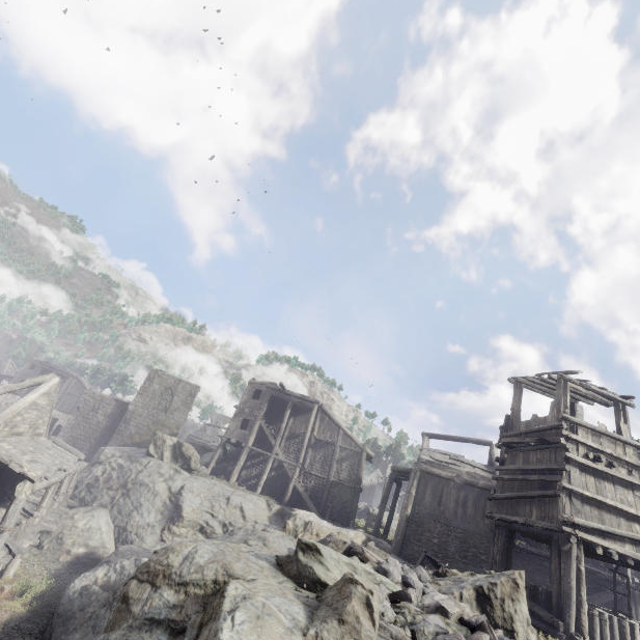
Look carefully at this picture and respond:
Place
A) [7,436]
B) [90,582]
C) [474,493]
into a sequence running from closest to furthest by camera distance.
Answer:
[90,582], [7,436], [474,493]

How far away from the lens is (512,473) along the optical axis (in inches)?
535

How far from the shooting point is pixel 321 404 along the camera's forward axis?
3134 cm

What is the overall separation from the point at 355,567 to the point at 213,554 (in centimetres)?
292

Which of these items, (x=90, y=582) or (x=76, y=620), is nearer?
(x=76, y=620)

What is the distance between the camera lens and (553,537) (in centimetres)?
1083

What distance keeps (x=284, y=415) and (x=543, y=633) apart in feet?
71.8

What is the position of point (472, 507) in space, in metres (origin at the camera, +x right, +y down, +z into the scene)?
(8.96, 11.16, 19.64)

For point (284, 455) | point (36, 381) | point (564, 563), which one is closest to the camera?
point (564, 563)

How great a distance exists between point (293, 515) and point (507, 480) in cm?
878

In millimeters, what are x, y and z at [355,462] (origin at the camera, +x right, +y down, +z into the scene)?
(3060, 12600, 29109)

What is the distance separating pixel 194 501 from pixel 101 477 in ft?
24.0

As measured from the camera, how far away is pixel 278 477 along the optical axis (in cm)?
2881

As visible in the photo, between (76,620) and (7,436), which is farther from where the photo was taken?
(7,436)

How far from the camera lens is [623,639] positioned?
939 cm

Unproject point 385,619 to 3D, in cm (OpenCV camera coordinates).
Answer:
(112, 520, 573)

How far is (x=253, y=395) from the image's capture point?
3094cm

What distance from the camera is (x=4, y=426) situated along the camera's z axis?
14088 mm

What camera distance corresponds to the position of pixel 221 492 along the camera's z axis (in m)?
23.4

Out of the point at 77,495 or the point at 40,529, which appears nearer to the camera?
the point at 40,529

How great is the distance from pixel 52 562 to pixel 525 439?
77.9ft

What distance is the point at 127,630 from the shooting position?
4815 millimetres

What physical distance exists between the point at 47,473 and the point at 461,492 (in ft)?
70.9
